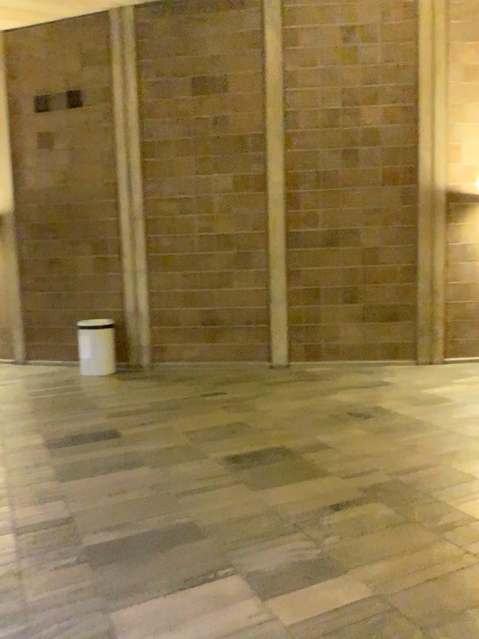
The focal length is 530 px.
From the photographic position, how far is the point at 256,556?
256 centimetres

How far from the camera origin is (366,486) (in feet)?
10.9

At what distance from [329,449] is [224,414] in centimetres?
128

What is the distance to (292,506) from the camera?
3084mm

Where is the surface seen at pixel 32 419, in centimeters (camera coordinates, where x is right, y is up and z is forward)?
(-189, -98, 488)

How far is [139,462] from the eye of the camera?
3.85 meters

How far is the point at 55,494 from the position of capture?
131 inches

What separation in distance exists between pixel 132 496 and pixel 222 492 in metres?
0.55

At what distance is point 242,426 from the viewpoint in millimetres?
4605

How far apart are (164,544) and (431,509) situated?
1.50 meters

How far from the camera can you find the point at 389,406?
4.95 metres

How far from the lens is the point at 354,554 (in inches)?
101

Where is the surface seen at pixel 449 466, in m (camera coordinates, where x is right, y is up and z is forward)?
(1.41, -1.03, 3.57)

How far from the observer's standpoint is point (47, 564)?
8.36ft

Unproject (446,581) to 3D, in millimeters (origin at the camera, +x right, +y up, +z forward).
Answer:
(920, -1189, 2354)
